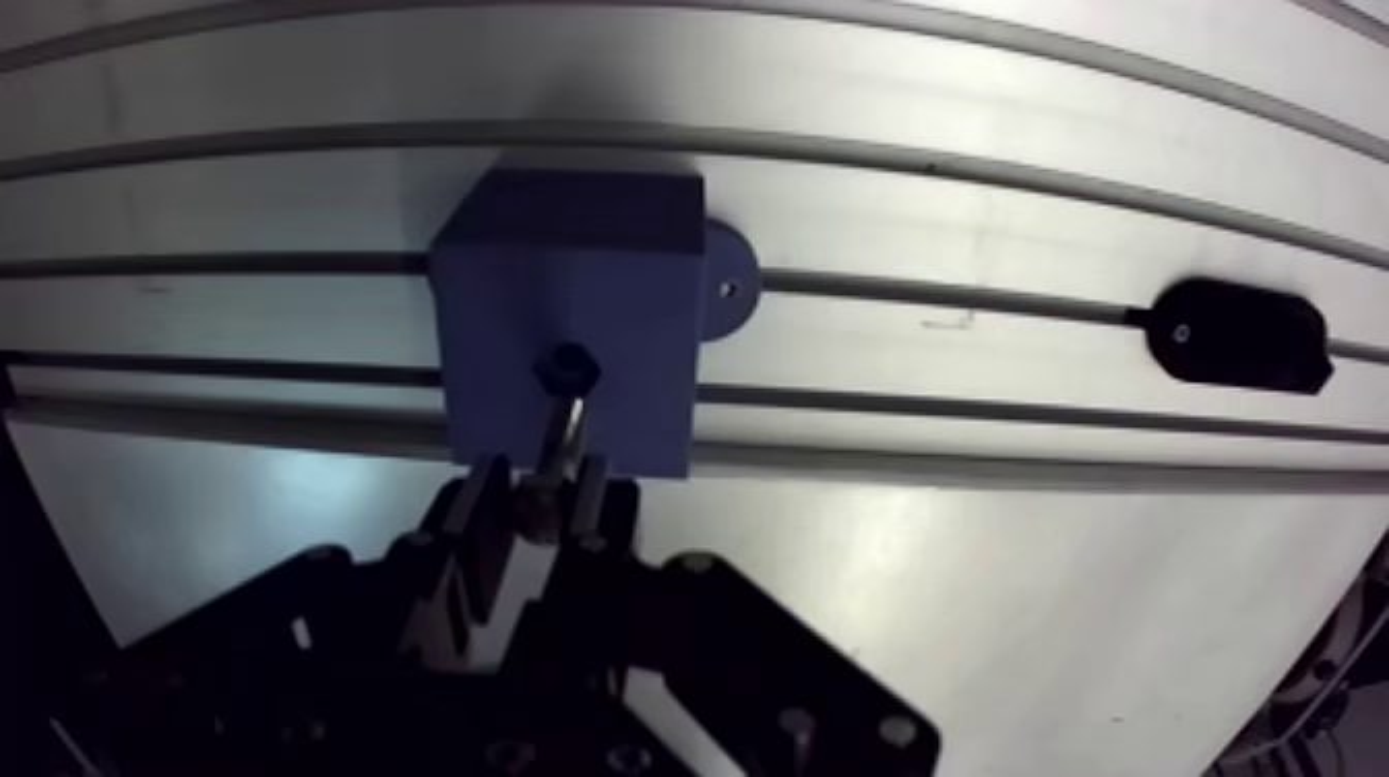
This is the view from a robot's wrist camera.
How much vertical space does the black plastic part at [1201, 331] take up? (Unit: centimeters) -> 3.0
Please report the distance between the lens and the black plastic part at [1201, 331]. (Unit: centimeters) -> 27.3
